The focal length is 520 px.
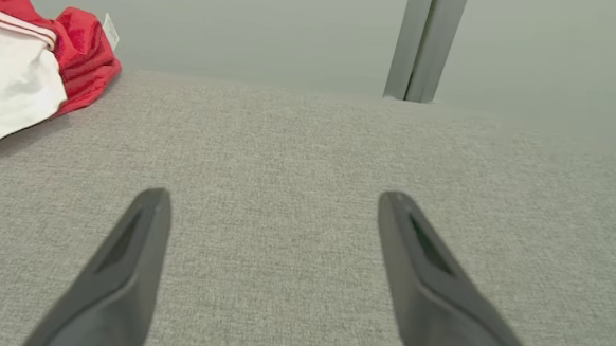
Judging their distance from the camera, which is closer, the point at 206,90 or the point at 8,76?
the point at 8,76

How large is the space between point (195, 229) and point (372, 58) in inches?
21.40

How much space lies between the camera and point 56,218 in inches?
9.96

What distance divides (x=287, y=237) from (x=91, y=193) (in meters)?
0.110

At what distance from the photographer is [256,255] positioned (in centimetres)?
25.3

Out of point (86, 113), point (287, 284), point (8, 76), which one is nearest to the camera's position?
point (287, 284)

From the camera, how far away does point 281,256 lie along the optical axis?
25.6 cm

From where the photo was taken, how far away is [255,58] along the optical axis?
0.740 meters

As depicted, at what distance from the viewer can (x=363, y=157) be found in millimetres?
349

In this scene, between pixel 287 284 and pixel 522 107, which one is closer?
pixel 287 284

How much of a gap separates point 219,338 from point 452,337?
15.5cm

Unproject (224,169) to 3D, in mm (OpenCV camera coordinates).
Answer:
(-50, -2, 310)

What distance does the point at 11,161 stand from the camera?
0.287 metres

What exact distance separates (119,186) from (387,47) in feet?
1.775

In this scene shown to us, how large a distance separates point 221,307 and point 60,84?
192 millimetres

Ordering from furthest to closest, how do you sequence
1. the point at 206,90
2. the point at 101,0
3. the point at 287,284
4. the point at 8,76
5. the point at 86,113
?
the point at 101,0 → the point at 206,90 → the point at 86,113 → the point at 8,76 → the point at 287,284

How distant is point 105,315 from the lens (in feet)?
0.241

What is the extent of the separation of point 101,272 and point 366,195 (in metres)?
0.241

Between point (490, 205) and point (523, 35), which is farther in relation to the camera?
point (523, 35)

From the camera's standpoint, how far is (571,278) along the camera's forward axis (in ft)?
0.914

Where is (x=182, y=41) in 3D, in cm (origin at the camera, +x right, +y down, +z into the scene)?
(-17.8, -18.8, 72.3)

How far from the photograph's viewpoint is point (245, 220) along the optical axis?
10.77 inches

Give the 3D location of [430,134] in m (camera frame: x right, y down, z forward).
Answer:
(0.091, -0.029, 0.400)
